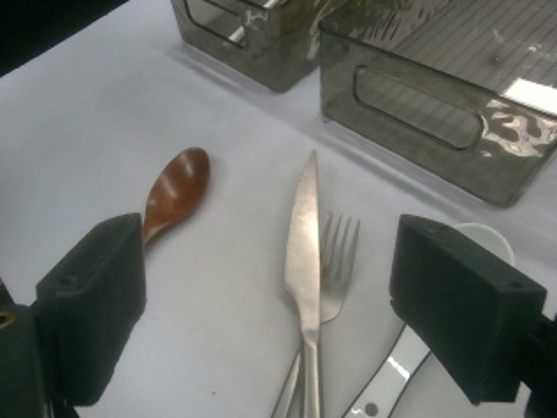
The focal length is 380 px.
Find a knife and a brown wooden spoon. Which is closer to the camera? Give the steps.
Knife: pixel (303, 248), depth ≈ 22.9 cm
Brown wooden spoon: pixel (178, 190), depth ≈ 27.2 cm
Depths: 22.9 < 27.2
Closer: knife
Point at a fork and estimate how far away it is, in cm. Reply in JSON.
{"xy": [338, 259], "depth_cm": 23.8}
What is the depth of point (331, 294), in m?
0.225
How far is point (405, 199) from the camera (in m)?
0.253
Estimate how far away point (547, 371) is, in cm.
6.2
